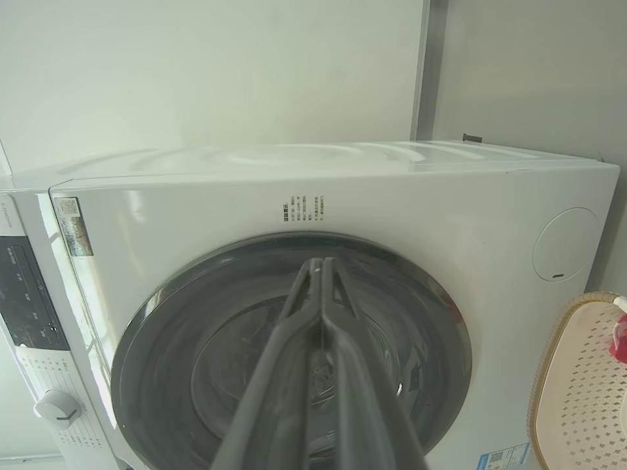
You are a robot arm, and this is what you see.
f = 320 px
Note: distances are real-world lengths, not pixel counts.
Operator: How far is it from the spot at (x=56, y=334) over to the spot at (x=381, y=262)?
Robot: 17.4 inches
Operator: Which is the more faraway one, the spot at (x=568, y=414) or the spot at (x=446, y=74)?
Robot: The spot at (x=446, y=74)
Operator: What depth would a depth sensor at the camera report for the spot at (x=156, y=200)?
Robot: 15.3 inches
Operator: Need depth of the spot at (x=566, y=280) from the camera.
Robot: 18.2 inches
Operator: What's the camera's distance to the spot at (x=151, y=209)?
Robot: 15.4 inches
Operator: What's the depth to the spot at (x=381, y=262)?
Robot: 16.3 inches
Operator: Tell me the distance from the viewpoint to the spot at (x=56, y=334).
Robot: 17.1 inches
